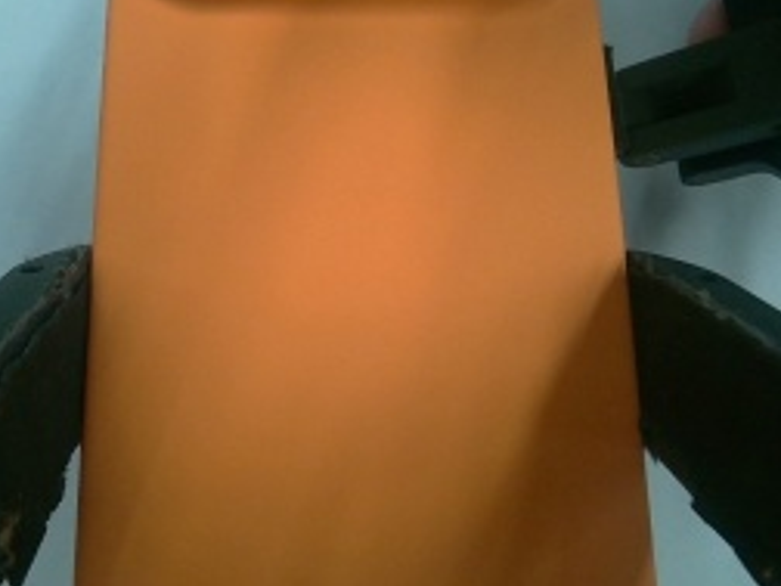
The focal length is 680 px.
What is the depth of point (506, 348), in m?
0.088
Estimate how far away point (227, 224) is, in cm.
8.9
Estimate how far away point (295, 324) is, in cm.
8.8
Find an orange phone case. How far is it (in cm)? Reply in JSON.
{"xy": [364, 438], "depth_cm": 8.6}
